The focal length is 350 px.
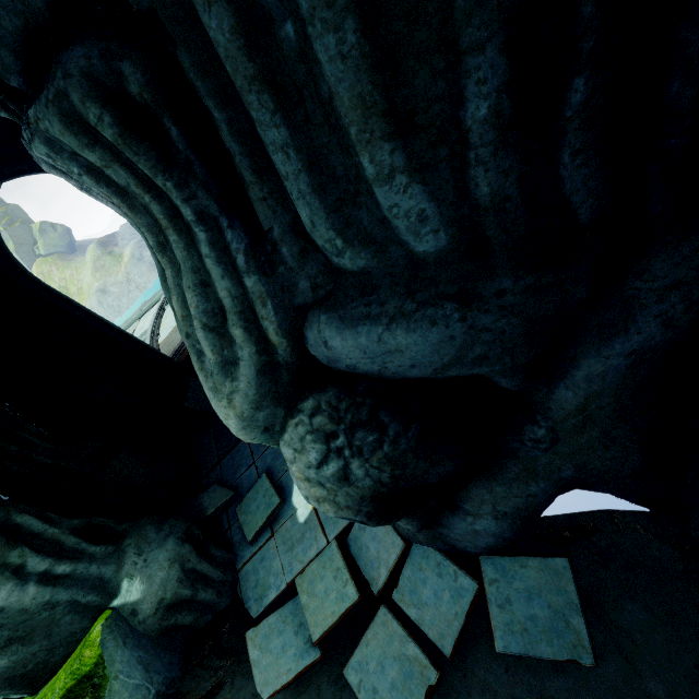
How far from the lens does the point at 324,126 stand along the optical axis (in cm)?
158

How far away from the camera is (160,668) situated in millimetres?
3963

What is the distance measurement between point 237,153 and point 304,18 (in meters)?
0.78

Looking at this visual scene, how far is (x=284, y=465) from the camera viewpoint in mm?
6035

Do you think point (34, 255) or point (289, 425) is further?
point (34, 255)

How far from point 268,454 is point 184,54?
5.92 m

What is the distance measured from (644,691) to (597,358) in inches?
105

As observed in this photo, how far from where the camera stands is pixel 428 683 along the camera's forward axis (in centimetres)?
334

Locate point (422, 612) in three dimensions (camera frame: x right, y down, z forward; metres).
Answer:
(0.76, 2.75, 3.66)

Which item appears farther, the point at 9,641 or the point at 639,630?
the point at 9,641

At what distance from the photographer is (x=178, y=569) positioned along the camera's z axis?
464 centimetres

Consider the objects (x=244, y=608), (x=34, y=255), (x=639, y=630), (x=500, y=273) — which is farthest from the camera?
(x=34, y=255)

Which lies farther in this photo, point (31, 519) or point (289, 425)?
point (31, 519)

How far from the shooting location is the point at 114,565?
4.47 metres

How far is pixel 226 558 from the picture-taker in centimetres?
536

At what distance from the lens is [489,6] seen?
1148 mm

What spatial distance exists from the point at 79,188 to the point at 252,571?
5.21m

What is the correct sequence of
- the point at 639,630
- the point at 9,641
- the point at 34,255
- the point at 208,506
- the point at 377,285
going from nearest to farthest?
the point at 377,285
the point at 639,630
the point at 9,641
the point at 208,506
the point at 34,255

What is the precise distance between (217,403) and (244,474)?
14.5ft

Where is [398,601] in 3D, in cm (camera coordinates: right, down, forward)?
(54, 279, 387)

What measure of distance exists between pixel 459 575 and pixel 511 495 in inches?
47.9

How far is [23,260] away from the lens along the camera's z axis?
6281cm

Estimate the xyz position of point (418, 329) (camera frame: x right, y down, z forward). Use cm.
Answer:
(39, -11, 199)
